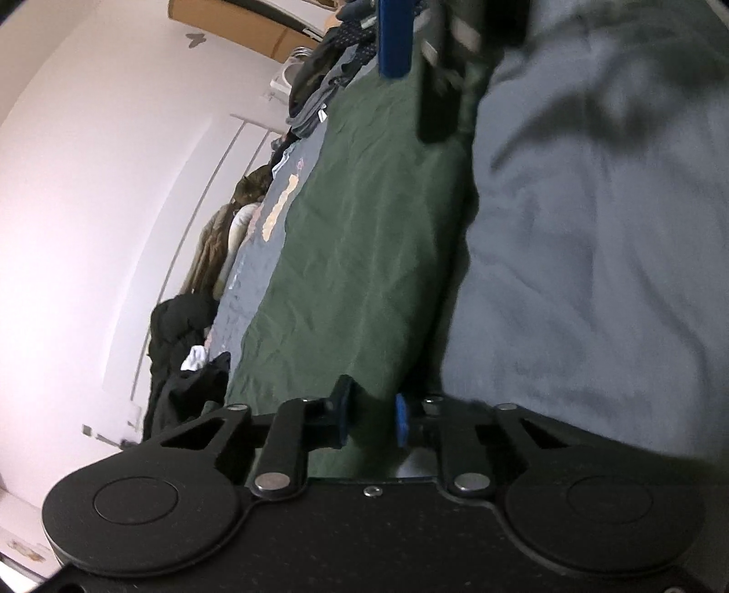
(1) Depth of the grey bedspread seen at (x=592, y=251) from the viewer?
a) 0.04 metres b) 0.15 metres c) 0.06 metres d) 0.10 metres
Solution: d) 0.10 metres
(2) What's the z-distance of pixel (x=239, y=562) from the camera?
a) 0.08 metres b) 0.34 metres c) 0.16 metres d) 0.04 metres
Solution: d) 0.04 metres
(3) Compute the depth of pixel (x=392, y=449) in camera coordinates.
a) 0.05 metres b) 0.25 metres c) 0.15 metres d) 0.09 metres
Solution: c) 0.15 metres
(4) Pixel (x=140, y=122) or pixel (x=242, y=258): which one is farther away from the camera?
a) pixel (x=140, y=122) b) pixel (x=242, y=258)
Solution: a) pixel (x=140, y=122)
